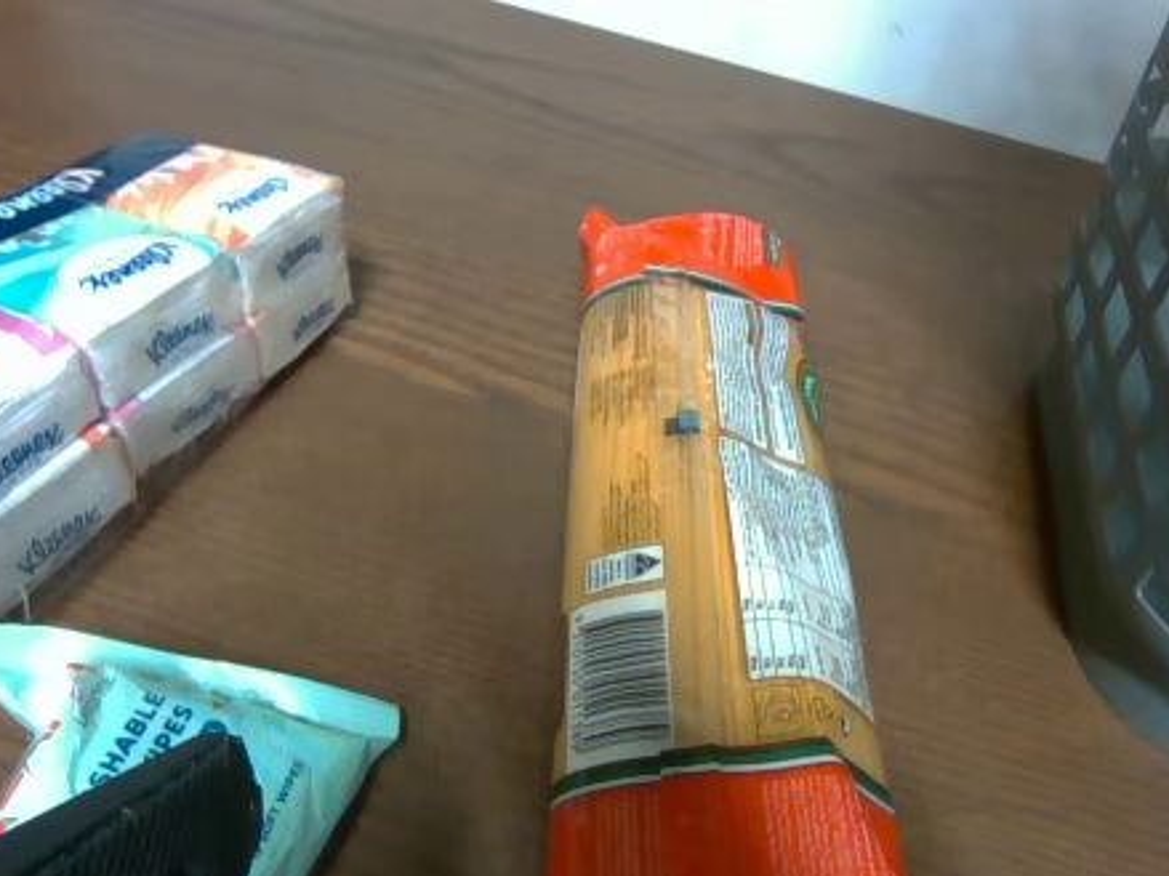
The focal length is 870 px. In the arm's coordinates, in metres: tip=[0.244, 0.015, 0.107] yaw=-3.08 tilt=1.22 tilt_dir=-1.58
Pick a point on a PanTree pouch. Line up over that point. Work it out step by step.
PanTree pouch: pixel (113, 701)
Going straight down, the gripper lands: below the picture
Offset right in the picture ≈ -0.094 m
Offset up in the picture ≈ 0.041 m
Picture right, in the arm's axes = (cos(yaw), sin(yaw)) = (cos(-3.08), sin(-3.08)) = (-0.998, -0.062)
Picture up, in the arm's axes = (-sin(yaw), cos(yaw)) = (0.062, -0.998)
Move = offset right · picture right + offset up · picture up = -0.094 · (-0.998, -0.062) + 0.041 · (0.062, -0.998) = (0.096, -0.035) m
New position = tip + move = (0.244, 0.015) + (0.096, -0.035) = (0.340, -0.020) m
Distance to move = √(0.096² + (-0.035)²) = 0.102 m
Lined up before moving (within 0.02 m)? 0.102 ≥ 0.02, so no
